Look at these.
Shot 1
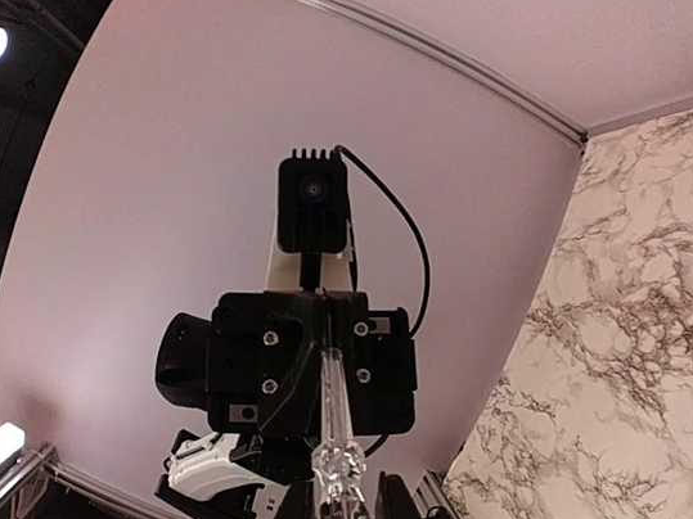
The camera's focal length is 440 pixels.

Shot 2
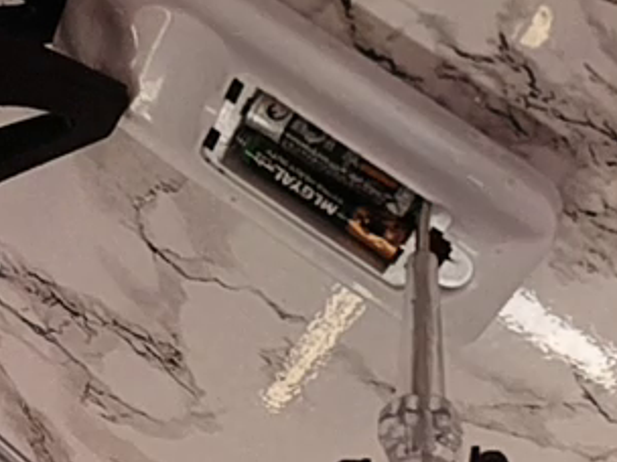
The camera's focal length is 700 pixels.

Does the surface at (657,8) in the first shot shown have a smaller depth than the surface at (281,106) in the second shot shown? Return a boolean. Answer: False
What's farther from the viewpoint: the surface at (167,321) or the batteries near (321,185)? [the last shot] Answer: surface at (167,321)
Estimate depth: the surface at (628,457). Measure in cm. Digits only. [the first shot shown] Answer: 38.6
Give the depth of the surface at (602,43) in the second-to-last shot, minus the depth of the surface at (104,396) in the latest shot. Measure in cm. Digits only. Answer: 27.0
